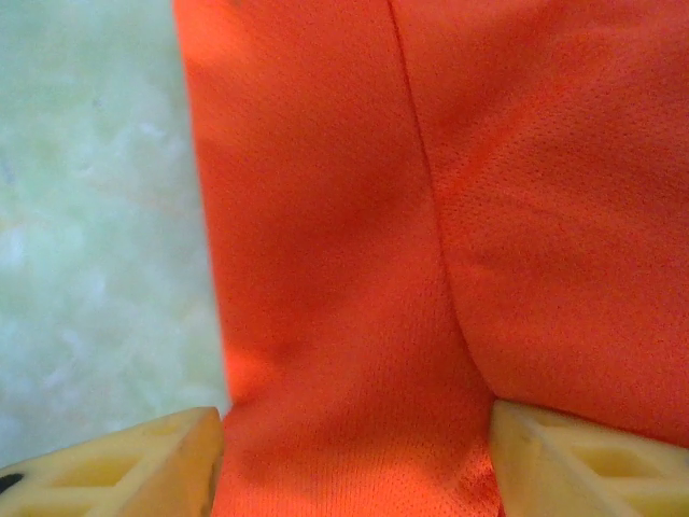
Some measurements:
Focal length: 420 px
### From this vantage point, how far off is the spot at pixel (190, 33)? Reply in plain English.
The camera is separated from the spot at pixel (190, 33) by 11.8 centimetres.

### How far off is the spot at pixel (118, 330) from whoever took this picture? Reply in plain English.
In this image, the depth of the spot at pixel (118, 330) is roughly 14.0 centimetres.

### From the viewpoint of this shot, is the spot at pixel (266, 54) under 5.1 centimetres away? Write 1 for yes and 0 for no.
0

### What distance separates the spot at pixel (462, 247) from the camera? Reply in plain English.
In this image, the depth of the spot at pixel (462, 247) is roughly 10.0 centimetres.

